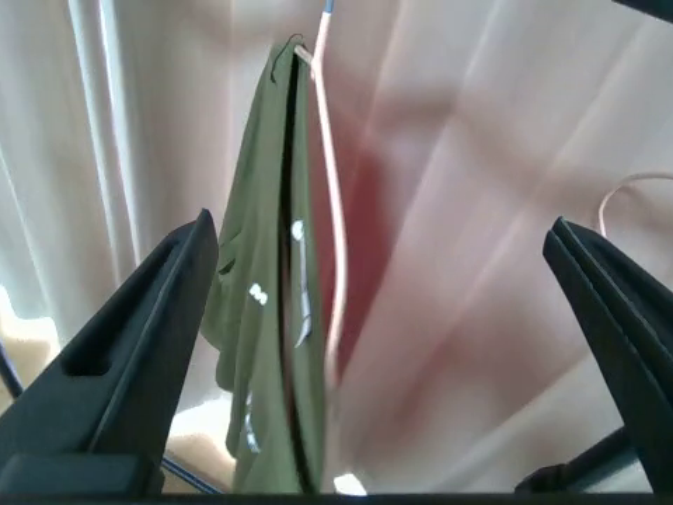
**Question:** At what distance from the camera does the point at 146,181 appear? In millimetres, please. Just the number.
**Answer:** 613

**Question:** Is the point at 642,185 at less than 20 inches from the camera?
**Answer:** Yes.

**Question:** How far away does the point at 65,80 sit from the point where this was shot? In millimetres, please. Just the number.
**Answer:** 492

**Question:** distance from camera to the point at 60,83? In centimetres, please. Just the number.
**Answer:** 49.3

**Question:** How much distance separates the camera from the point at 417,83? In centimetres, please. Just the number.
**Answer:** 40.5

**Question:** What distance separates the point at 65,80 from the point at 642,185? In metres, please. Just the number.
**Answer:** 0.577

